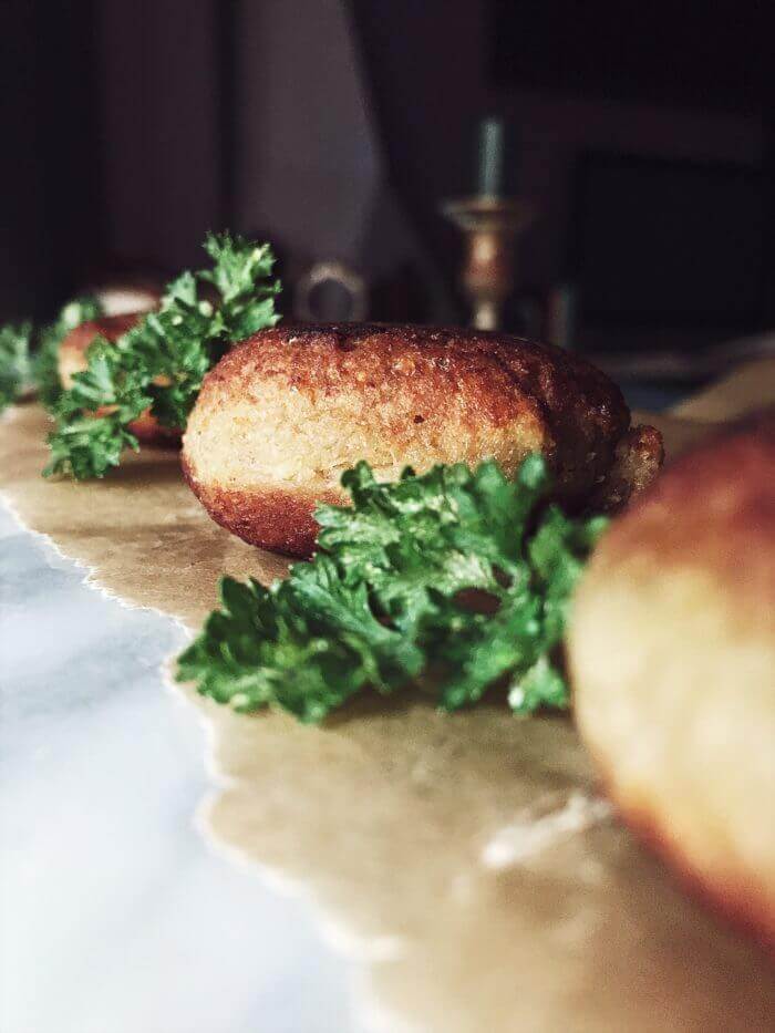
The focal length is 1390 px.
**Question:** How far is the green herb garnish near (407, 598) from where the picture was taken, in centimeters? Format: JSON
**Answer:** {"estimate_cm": 22.1}

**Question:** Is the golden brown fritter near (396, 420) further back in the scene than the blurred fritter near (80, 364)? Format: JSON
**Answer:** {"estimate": false}

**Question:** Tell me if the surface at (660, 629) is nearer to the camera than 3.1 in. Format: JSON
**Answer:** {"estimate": false}

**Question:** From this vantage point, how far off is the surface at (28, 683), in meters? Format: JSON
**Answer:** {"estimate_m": 0.225}

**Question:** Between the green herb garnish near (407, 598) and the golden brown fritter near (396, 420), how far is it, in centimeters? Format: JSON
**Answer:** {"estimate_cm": 4.6}

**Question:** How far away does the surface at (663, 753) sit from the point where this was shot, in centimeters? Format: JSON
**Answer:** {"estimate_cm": 18.0}

